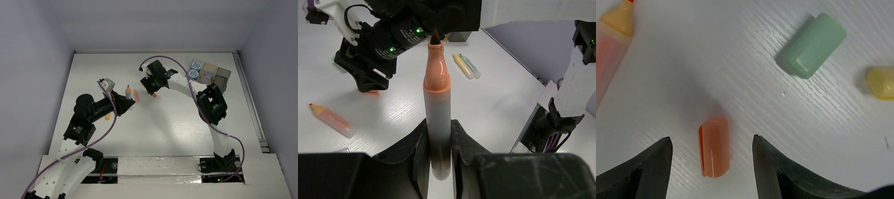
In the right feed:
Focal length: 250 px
> If I'm looking through this camera, how far away is the small orange plastic cap seen at (x=713, y=145)?
6.8 inches
> Is the pale yellow cap seen at (x=893, y=82) left or right of the robot hand?
right
> how far do the fingers have to go forward to get to the pale yellow cap seen at (x=893, y=82)
1.5 inches
> How far ahead of your fingertips is the mint-green cap seen at (x=812, y=45), counting only the way the gripper faces?
2.0 inches
> Looking at the gripper, is the mint-green cap seen at (x=812, y=45) off to its left or its right?
right
> Is the gripper's aim off the small orange plastic cap seen at (x=713, y=145) by no more than 2 inches?
yes
